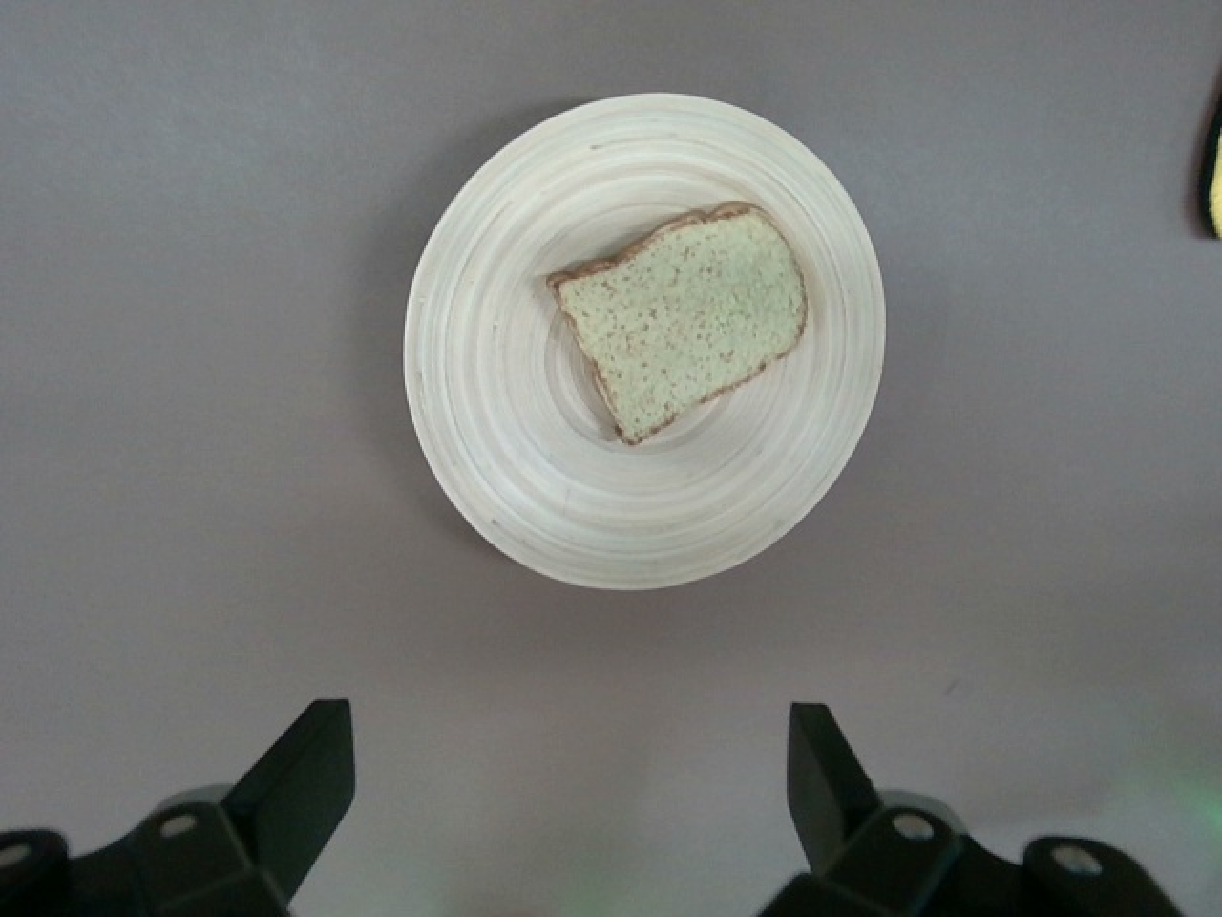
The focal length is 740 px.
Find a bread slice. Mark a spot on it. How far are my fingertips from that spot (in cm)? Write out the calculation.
Where the fingertips would meet: pixel (570, 747), depth ~ 16.4 cm
Bread slice: pixel (676, 319), depth ~ 45.4 cm
Ahead = object depth - fingertip depth = 45.4 - 16.4 = 29.0 cm
Right of the fingertips ~ 4.7 cm
Down from the fingertips ~ -15.2 cm
Straight-line distance = sqrt(ahead**2 + right**2 + down**2) = sqrt(29.0**2 + 4.7**2 + (-15.2)**2) = 33.1 cm
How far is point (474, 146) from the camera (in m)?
0.427
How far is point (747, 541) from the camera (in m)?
0.510
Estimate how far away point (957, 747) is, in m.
0.691
